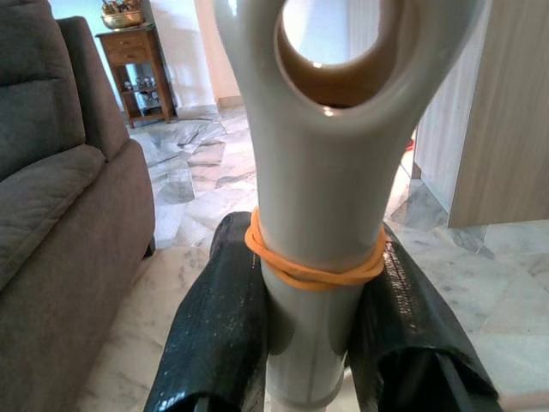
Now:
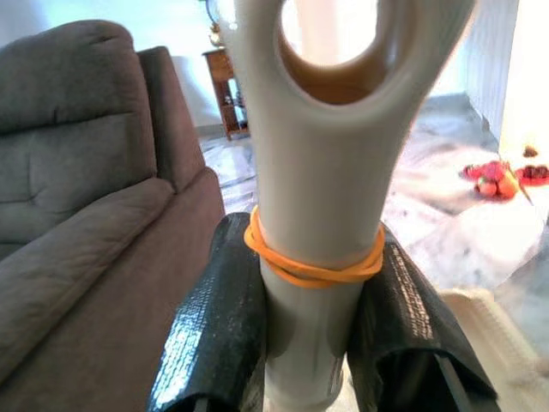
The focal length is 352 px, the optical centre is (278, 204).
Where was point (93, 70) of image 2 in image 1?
[12, 34]
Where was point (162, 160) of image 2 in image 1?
[91, 128]
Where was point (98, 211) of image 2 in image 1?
[33, 174]
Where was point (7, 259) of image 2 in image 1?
out of view
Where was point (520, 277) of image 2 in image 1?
[396, 214]
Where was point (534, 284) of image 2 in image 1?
[406, 218]
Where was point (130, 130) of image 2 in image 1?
[59, 97]
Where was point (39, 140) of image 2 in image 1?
out of view
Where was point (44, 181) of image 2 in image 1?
out of view
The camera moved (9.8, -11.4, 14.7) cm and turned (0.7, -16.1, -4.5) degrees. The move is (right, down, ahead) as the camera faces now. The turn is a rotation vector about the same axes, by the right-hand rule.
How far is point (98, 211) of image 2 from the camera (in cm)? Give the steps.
Same point in image 1: (33, 174)
Lens distortion: small
Corrected for the turn = (33, 174) rotated by (-0.7, 16.1, 4.5) degrees = (161, 169)
Disparity in x = 161 − 98 = 63 px
Pixels from centre = 161 − 278 = -117 px
Depth = (focal length × move right − pixels from centre × move ahead) / disparity = (352 × 9.8 − (-117) × 14.7) / 63 = (3449.6 − (-1719.9)) / 63 = 5169.5 / 63 = 82.1 cm
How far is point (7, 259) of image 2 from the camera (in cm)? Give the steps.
Same point in image 1: out of view, so can't triangulate
Depth ≈ 78.0 cm
